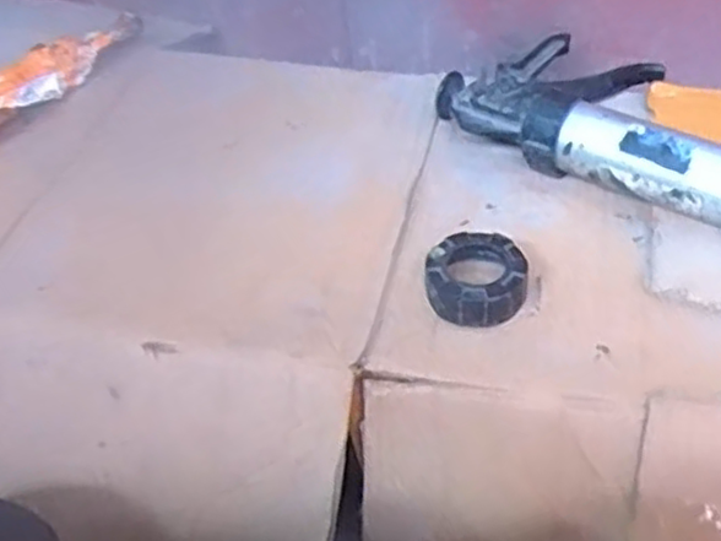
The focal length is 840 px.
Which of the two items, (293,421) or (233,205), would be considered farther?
(233,205)

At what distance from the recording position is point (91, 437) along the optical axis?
21.60 inches

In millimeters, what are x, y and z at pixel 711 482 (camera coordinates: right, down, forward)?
(202, 122, 458)

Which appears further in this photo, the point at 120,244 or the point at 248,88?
the point at 248,88

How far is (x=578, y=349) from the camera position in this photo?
506 millimetres

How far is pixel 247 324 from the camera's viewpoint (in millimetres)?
548

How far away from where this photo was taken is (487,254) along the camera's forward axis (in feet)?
1.828

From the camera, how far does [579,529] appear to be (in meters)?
0.484

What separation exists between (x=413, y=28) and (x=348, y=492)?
0.492 m

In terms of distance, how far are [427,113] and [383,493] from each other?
315mm

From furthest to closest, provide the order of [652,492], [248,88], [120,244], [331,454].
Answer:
[248,88]
[120,244]
[331,454]
[652,492]

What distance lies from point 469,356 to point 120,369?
216 millimetres

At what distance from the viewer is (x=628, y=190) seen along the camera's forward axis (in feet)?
1.914

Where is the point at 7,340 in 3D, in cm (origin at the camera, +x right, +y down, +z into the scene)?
(-21.9, 4.4, 56.6)

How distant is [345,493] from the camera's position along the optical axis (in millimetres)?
520

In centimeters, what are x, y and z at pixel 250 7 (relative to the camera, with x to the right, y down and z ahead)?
(-10.6, -26.4, 86.7)

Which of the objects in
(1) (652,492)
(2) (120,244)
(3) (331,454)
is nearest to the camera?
(1) (652,492)

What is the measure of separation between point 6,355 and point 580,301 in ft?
1.207

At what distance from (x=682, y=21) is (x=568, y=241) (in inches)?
11.70

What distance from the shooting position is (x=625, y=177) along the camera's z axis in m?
0.572

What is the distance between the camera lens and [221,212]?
624 mm

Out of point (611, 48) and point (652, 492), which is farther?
point (611, 48)

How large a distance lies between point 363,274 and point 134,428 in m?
0.171
